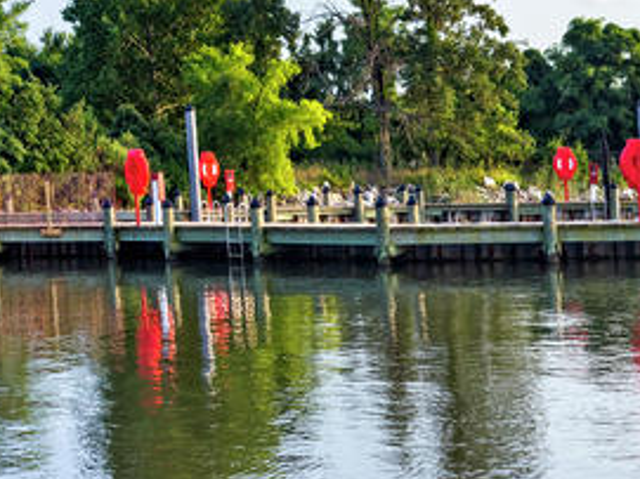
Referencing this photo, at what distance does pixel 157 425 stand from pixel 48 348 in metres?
8.03

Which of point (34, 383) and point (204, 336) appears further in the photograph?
point (204, 336)

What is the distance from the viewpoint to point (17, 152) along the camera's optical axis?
60190 mm

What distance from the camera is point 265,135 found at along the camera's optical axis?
60.5 meters

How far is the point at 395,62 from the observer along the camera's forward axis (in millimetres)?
68387

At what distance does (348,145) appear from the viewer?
7150 centimetres

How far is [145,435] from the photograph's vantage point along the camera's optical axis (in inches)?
673

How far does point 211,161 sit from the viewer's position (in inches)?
2078

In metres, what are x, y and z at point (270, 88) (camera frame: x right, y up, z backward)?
(-1.60, 4.86, -61.16)

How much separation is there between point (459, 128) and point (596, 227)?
98.2ft

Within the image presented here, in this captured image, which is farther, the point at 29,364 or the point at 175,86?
the point at 175,86

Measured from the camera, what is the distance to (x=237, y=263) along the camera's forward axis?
43.9 m

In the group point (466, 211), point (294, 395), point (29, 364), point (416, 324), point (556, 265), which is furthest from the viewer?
point (466, 211)

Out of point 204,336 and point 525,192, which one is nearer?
point 204,336

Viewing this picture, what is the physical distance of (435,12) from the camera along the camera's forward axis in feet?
225

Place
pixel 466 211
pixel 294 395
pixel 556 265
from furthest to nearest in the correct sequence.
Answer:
1. pixel 466 211
2. pixel 556 265
3. pixel 294 395

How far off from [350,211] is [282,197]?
7.26m

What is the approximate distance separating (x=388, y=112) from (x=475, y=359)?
4576 cm

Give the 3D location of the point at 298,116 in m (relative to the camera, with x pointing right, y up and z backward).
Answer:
(-0.69, 3.91, -60.71)

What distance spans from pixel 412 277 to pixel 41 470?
22.6 meters

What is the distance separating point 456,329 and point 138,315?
20.5ft

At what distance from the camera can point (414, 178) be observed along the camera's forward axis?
225 ft

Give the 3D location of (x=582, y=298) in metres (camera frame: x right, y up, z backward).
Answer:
(4.16, -0.96, -31.20)
